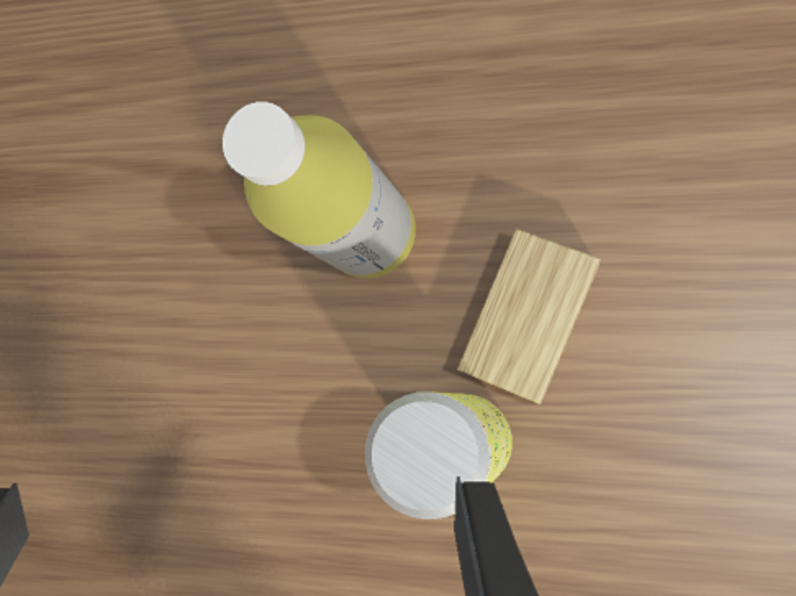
The gap from the gripper tips to the can is around two hundred seven millimetres.
For the jaws to reach the point at 590,4, they need to travel one hundred fifty-five millimetres right, sixty millimetres up and three hundred ninety-two millimetres forward.
The arm's lateral step to align the jaws with the block is one hundred thirteen millimetres right.
From the hand's current position, the point at 87,251 is to the left.
The point at 87,251 sits five hundred forty-one millimetres from the camera.
Measured left/right from the fingertips, the bottle sits five millimetres right.
